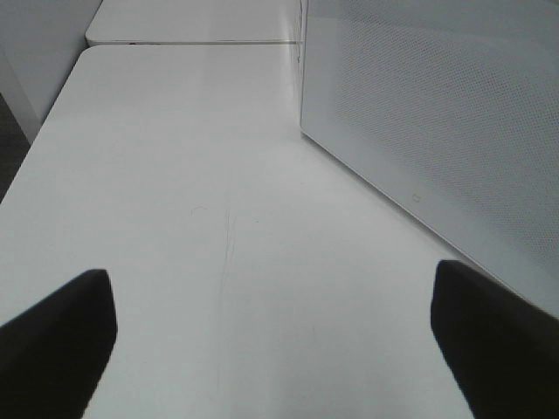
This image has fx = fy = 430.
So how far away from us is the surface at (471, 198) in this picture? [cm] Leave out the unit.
36.5
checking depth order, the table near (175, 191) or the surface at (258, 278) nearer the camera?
surface at (258, 278)
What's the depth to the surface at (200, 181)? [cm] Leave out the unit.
48.5
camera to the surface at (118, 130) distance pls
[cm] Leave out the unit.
54.8
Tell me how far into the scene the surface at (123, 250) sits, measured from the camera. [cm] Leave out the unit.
42.3
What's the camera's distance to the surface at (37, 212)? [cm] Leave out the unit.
45.7
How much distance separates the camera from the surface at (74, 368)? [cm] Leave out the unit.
9.9
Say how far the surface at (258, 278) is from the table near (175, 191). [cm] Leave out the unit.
14.5
